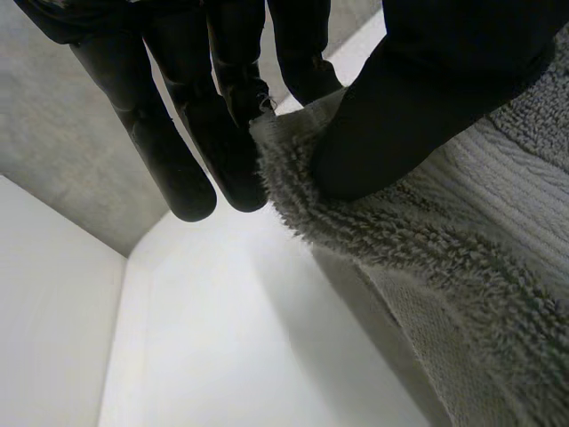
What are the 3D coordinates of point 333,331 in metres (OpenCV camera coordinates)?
(0.032, 0.076, 0.230)

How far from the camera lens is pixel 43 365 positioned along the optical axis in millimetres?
340

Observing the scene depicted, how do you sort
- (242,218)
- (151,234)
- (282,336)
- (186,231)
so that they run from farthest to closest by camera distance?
1. (151,234)
2. (186,231)
3. (242,218)
4. (282,336)

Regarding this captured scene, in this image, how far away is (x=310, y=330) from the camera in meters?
0.242

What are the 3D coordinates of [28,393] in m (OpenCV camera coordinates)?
(-0.232, 0.160, 0.312)

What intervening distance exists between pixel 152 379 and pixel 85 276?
9.14 inches

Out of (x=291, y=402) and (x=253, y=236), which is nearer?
(x=291, y=402)

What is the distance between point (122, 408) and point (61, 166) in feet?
1.236

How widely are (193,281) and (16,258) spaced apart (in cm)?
21.6

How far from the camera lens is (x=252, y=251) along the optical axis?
358 mm

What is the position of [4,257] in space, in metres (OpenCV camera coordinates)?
(-0.322, 0.047, 0.395)

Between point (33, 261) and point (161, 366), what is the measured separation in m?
0.234

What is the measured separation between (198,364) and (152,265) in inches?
9.40

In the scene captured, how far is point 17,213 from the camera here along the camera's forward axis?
464 millimetres

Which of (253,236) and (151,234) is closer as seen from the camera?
(253,236)

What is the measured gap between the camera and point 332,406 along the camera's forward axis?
0.199 m

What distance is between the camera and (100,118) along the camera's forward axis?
51.9cm

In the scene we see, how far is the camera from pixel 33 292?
1.292 feet

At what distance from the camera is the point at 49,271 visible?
0.436 meters

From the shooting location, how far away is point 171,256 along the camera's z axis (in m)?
0.476

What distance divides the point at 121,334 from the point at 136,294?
2.43 inches

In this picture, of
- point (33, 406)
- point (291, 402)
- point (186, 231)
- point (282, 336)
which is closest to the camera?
point (291, 402)

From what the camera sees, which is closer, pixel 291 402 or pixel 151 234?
pixel 291 402
